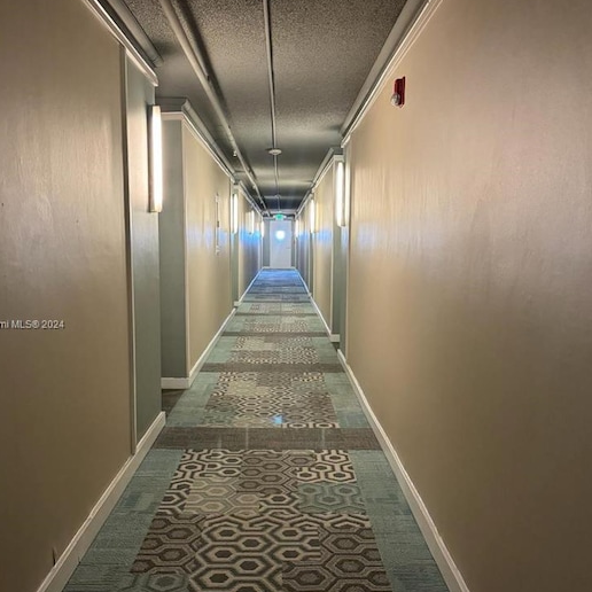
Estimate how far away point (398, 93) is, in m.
3.707
